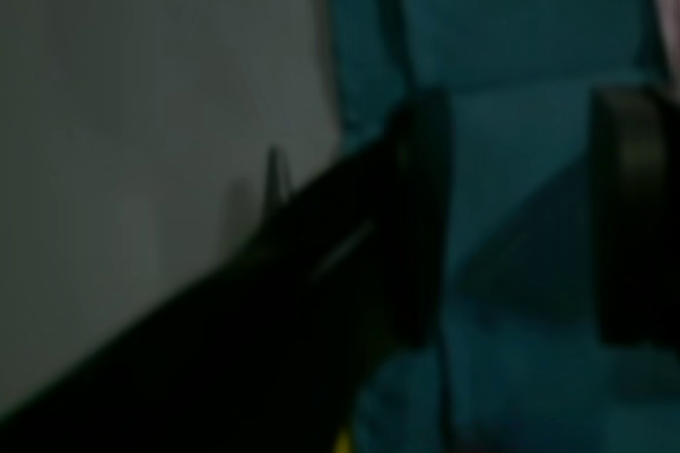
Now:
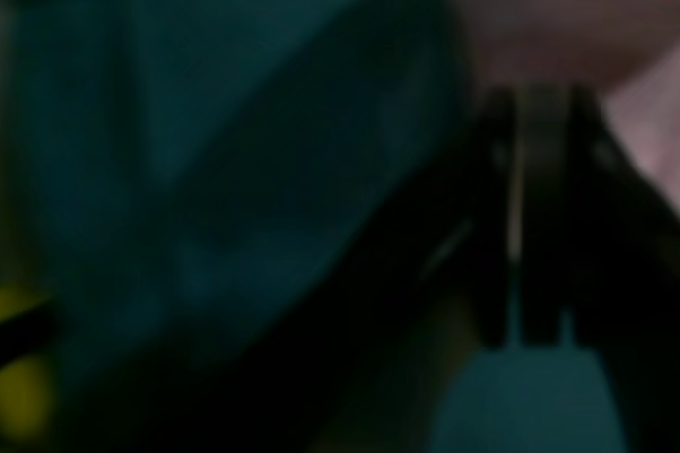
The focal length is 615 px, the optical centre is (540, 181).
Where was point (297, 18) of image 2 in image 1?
[556, 153]
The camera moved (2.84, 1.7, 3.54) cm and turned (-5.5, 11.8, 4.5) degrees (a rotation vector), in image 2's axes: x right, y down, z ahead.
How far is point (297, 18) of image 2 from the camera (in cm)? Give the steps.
Same point in image 1: (556, 153)
Lens distortion: small
Without the rotation = (556, 153) rotated by (5.5, -11.8, -4.5) degrees = (423, 96)
Shift in x = 423 - 297 = 126 px
Pixels from centre = 423 - 540 = -117 px
Depth = (focal length · move right - pixels from centre · move ahead) / shift = (615 · 2.84 - (-117) · 3.54) / 126 = (1746.6 - (-414.18)) / 126 = 2160.78 / 126 = 17.1 cm
